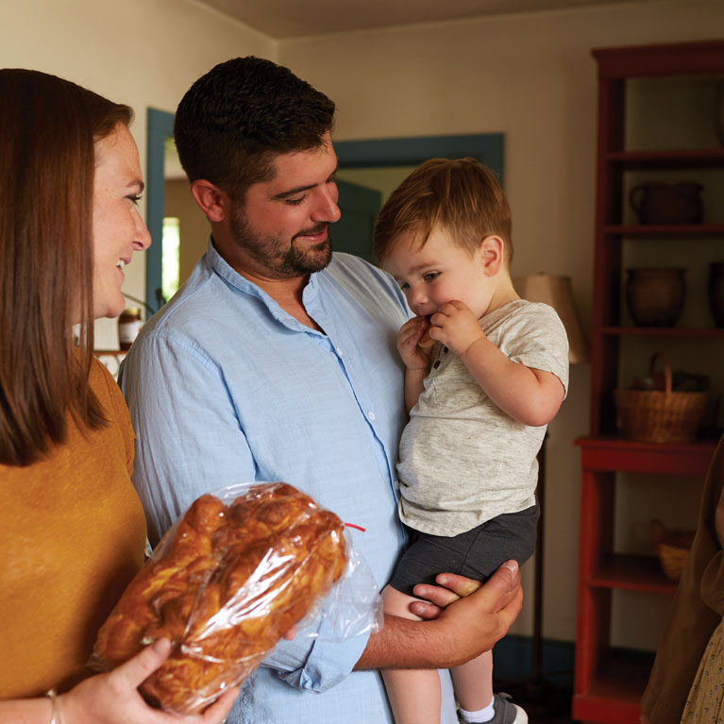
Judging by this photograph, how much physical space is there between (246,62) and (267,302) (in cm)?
41

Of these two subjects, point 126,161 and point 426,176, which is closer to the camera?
point 126,161

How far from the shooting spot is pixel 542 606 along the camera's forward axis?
4008 millimetres

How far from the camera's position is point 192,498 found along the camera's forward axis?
1249mm

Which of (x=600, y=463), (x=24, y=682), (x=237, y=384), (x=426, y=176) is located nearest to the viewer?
(x=24, y=682)

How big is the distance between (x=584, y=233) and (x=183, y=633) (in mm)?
3498

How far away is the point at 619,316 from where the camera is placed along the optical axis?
3.83 meters

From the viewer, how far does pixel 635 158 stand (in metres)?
3.58

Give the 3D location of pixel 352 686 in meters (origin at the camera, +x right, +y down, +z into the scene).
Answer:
(-0.01, 0.52, 1.38)

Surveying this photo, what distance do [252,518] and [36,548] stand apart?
242mm

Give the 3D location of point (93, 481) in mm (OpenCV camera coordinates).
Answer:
(-326, 146, 1056)

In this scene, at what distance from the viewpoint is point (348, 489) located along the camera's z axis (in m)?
1.39

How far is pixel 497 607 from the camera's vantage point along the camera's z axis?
1445mm

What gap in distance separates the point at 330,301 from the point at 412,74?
2.98 m

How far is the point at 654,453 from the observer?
11.4 feet

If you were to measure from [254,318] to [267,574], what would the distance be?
630mm

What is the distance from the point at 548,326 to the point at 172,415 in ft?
2.17

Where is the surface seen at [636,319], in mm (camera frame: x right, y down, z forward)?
(1158, -179, 3656)

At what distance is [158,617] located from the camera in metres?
0.89

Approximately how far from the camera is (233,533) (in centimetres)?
93

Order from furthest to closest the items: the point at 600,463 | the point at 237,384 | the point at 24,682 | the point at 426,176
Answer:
the point at 600,463, the point at 426,176, the point at 237,384, the point at 24,682

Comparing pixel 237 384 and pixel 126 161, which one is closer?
pixel 126 161
